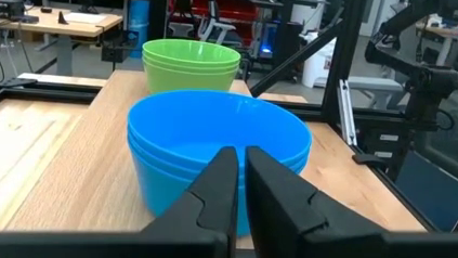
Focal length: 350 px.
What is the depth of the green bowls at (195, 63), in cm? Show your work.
Real size ≈ 10.7 cm
Opposite edges: (144, 66), (239, 62)
Apparent size = √((239 - 144)² + (66 - 62)²) = 95 px
Distance = focal length · real size / apparent size = 350 · 10.7 / 95 = 39.4 cm
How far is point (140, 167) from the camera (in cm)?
20.6
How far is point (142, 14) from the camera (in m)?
3.616
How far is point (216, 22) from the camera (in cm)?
360.8
